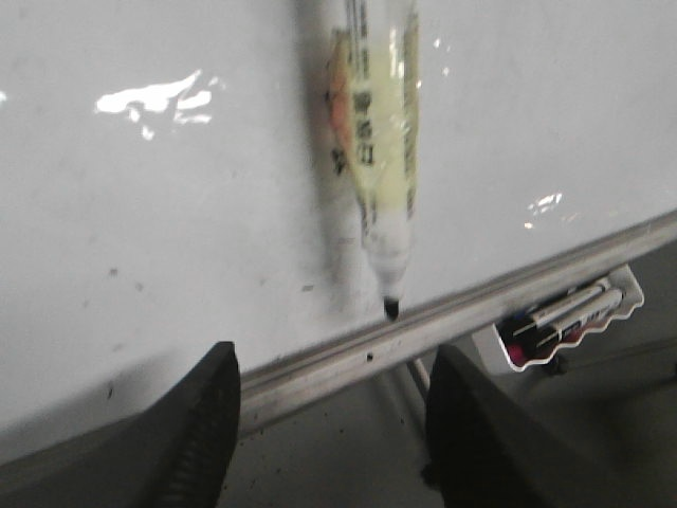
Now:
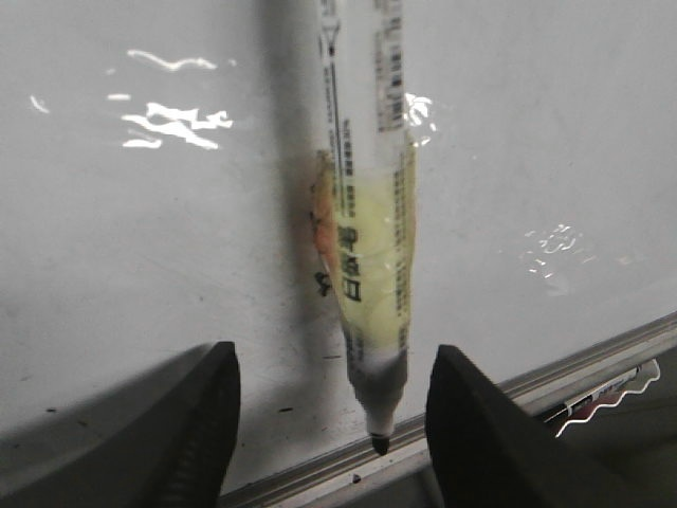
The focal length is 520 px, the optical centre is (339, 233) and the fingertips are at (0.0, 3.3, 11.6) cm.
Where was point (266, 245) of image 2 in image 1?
[287, 125]
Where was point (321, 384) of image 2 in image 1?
[337, 265]
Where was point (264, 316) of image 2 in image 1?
[287, 196]
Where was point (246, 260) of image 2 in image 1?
[271, 140]
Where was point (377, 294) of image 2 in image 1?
[388, 156]
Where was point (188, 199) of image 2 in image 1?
[221, 74]
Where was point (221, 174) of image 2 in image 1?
[248, 51]
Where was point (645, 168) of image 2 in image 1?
[621, 69]
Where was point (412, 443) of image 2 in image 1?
[417, 328]
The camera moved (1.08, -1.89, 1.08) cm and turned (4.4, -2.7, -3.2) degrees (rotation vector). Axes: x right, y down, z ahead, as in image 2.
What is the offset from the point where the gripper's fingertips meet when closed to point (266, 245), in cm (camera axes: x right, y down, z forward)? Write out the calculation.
Same point in image 1: (287, 125)
Lens distortion: small
Corrected for the turn = (287, 125) rotated by (-4.4, 2.7, 3.2) degrees = (317, 164)
Disparity in y = 164 − 245 = -81 px
Pixels from centre = 164 − 233 = -69 px
Depth = (focal length × move down − pixels from centre × move ahead) ÷ disparity = (520 × (-1.89) − (-69) × 1.08) ÷ (-81) = (-982.8 − (-74.52)) ÷ (-81) = -908.28 ÷ (-81) = 11.2 cm
Right of the camera = (x − centre x) × depth ÷ focal length = (266 − 339) × 11.2 ÷ 520 = -1.6 cm
Down from the camera = (y − centre y) × depth ÷ focal length = (245 − 233) × 11.2 ÷ 520 = 0.3 cm
From the fingertips = (right, down, depth) − fingertips = (-1.6, 0.3, 11.2) − (0.0, 3.3, 11.6) = (-1.6, -3.0, -0.4) cm
Between the fingers? no
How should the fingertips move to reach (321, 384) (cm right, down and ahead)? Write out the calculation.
Same point in image 1: (337, 265)
Lens distortion: small
Corrected for the turn = (337, 265) rotated by (-4.4, 2.7, 3.2) degrees = (359, 306)
Disparity in y = 306 − 384 = -78 px
Pixels from centre = 306 − 233 = 73 px
Depth = (focal length × move down − pixels from centre × move ahead) ÷ disparity = (520 × (-1.89) − 73 × 1.08) ÷ (-78) = (-982.8 − 78.84) ÷ (-78) = -1061.64 ÷ (-78) = 13.6 cm
Right of the camera = (x − centre x) × depth ÷ focal length = (321 − 339) × 13.6 ÷ 520 = -0.5 cm
Down from the camera = (y − centre y) × depth ÷ focal length = (384 − 233) × 13.6 ÷ 520 = 3.9 cm
From the fingertips = (right, down, depth) − fingertips = (-0.5, 3.9, 13.6) − (0.0, 3.3, 11.6) = (-0.5, 0.6, 2.0) cm
Between the fingers? no
